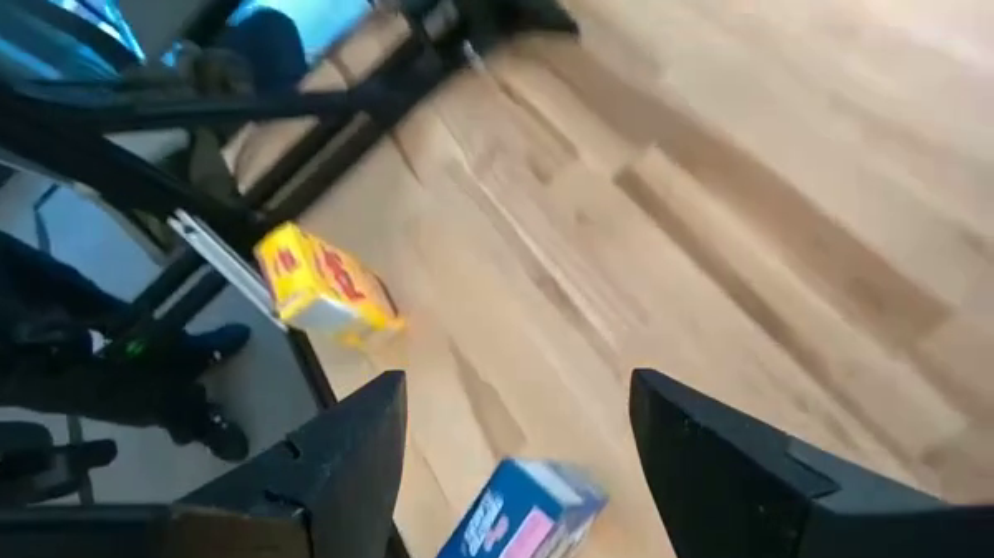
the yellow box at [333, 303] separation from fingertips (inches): 12.7
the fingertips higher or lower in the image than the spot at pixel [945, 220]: lower
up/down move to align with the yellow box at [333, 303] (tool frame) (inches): down 3.6
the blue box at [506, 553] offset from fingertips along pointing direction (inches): 4.7
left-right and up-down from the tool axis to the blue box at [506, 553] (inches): right 0.2; down 6.6
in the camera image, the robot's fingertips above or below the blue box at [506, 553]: above
